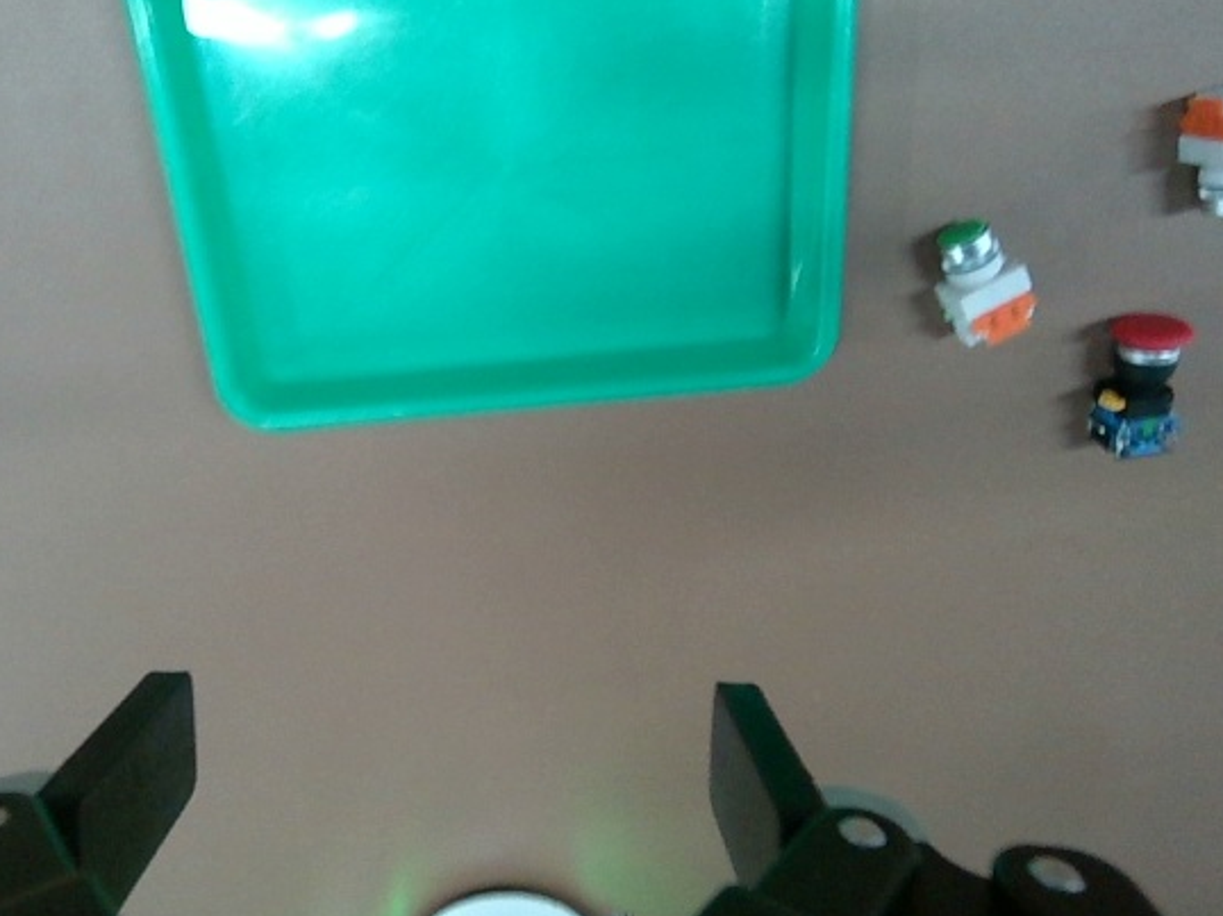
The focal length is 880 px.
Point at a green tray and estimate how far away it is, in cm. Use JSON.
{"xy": [503, 392], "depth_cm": 48.7}
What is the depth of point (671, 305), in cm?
49.0
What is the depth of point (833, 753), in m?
0.627
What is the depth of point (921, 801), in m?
0.648
